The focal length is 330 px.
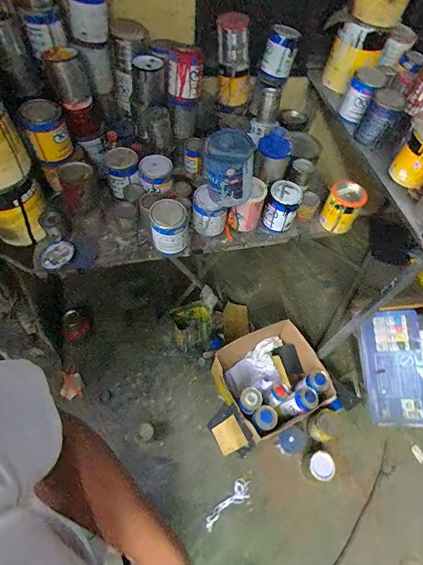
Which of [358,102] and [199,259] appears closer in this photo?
[358,102]

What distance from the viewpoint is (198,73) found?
102.4 cm

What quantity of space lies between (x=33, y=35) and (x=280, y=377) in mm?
1512

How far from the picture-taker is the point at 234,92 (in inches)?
46.50

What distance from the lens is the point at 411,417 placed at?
1.301m

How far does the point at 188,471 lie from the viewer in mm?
1366

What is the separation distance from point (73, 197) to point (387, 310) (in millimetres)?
1235

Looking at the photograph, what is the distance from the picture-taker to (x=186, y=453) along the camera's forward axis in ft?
4.595

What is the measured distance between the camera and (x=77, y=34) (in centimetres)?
101.1

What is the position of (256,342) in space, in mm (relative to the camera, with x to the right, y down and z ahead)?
(208, 276, 1543)

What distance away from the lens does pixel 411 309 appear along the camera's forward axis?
50.85 inches

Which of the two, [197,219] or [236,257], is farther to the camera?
[236,257]

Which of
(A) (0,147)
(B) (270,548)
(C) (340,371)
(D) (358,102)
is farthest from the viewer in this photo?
(C) (340,371)

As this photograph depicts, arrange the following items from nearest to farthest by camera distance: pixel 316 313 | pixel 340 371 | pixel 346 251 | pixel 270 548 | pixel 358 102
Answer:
pixel 358 102
pixel 270 548
pixel 340 371
pixel 316 313
pixel 346 251

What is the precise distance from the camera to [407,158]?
0.888 meters

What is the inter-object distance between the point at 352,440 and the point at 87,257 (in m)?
1.292

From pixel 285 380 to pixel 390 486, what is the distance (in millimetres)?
585

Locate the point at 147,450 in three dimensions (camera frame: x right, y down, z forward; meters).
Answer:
(-0.260, 0.687, 1.392)

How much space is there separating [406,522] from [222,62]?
1858 mm

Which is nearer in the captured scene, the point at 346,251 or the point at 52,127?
the point at 52,127

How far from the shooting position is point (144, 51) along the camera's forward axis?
1.042 m

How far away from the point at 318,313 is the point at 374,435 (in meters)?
0.671

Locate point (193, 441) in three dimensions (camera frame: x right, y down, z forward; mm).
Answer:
(-76, 667, 1424)
